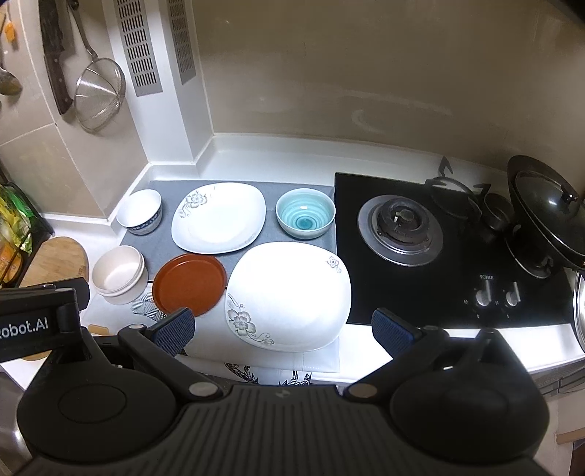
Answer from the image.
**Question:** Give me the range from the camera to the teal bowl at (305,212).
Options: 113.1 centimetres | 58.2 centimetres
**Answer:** 58.2 centimetres

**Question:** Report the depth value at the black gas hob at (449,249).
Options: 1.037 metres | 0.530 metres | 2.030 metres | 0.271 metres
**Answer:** 0.530 metres

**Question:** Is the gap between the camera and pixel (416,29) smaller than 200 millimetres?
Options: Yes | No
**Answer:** No

